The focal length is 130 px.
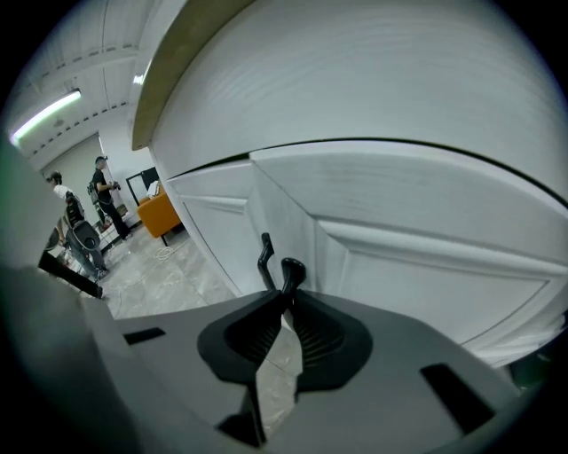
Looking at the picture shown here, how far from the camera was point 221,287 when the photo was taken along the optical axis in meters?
0.760

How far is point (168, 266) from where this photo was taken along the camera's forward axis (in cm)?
97.8

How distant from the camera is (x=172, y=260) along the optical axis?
104.6 cm

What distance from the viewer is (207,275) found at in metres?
0.855

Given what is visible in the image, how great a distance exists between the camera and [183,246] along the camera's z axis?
120.6 centimetres

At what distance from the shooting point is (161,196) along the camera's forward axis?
1149 millimetres
